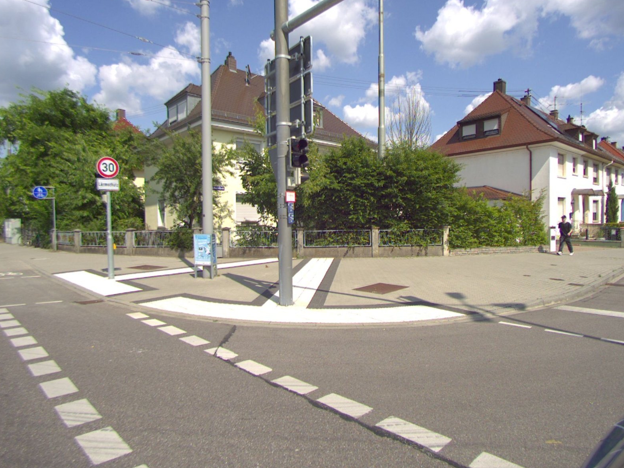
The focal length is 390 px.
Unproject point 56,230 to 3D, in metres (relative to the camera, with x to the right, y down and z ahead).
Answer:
(-13.44, -0.16, 20.70)

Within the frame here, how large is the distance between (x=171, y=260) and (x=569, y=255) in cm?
1615

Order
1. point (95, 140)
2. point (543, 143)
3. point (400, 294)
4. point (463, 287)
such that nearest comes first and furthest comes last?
point (400, 294)
point (463, 287)
point (543, 143)
point (95, 140)

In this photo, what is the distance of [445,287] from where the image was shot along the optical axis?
940 centimetres

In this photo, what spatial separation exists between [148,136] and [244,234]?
566 centimetres

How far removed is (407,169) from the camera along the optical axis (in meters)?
15.7

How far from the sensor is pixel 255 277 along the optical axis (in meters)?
11.1

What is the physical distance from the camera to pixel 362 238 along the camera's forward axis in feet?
54.1

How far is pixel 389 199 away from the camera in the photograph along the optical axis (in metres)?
16.2

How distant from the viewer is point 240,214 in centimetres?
2085

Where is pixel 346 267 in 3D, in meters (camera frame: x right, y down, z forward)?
(1.15, 1.06, 13.03)

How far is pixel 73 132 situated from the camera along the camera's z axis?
2605 cm

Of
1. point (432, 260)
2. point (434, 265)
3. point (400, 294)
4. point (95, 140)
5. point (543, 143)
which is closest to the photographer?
point (400, 294)

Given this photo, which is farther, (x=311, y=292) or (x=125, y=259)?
(x=125, y=259)

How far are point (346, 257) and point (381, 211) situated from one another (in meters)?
2.49

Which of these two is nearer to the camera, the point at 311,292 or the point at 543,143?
the point at 311,292

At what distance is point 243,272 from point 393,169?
286 inches

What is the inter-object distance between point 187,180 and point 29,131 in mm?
14195

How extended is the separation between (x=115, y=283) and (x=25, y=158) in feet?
60.6

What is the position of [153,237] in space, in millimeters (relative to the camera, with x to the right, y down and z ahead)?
(-7279, 177, 18144)

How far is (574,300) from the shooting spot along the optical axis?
8423 millimetres

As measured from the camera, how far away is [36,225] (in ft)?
76.2

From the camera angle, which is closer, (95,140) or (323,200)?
(323,200)
